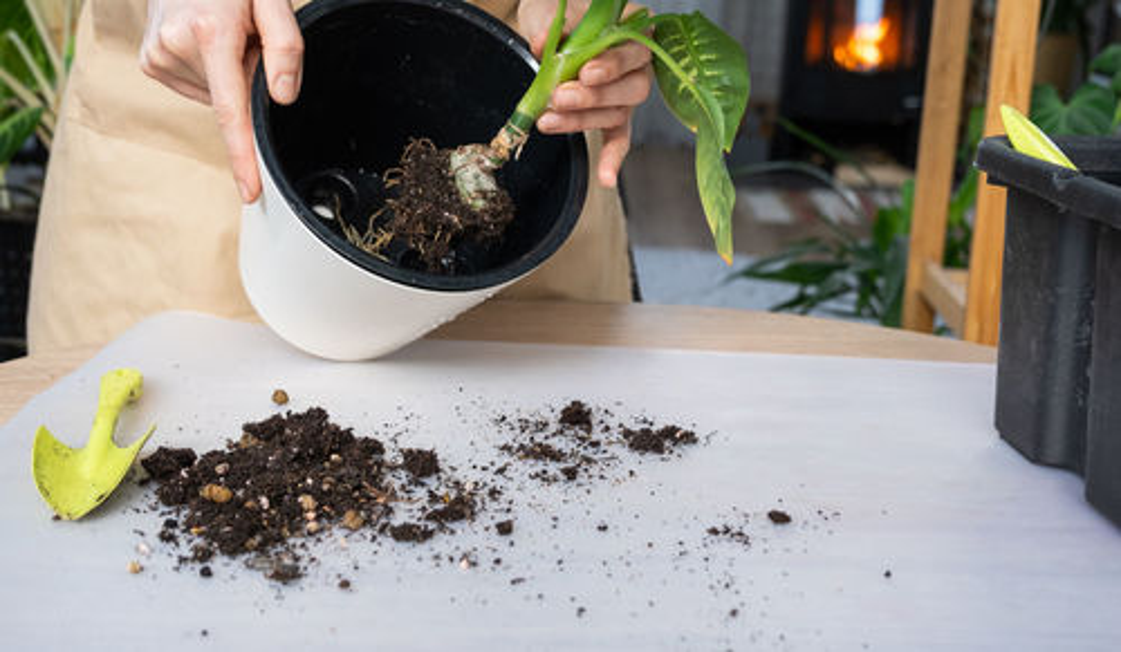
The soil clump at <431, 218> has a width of 0.070 metres.
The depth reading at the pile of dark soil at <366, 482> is 0.971 metres.
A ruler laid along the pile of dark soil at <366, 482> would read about 0.275 metres.
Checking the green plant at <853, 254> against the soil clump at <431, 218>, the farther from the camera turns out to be the green plant.
